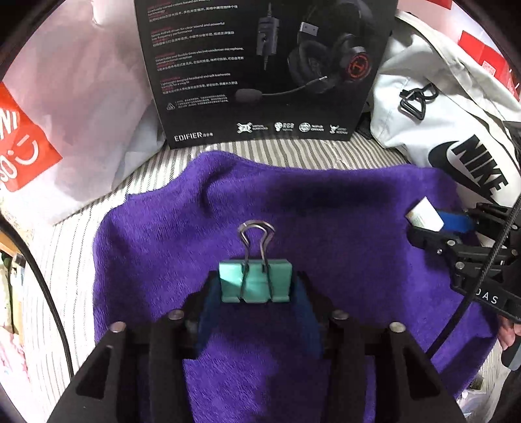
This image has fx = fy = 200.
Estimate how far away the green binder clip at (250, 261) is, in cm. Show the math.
Actual span ≈ 3.8 cm
Endpoints: (221, 261), (288, 261)
Apparent span = 288 − 221 = 67 px
Depth = focal length × actual span / apparent span = 200 × 3.8 / 67 = 11.3 cm
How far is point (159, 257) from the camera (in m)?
0.12
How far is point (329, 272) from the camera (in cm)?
12.9
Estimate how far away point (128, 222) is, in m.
0.11
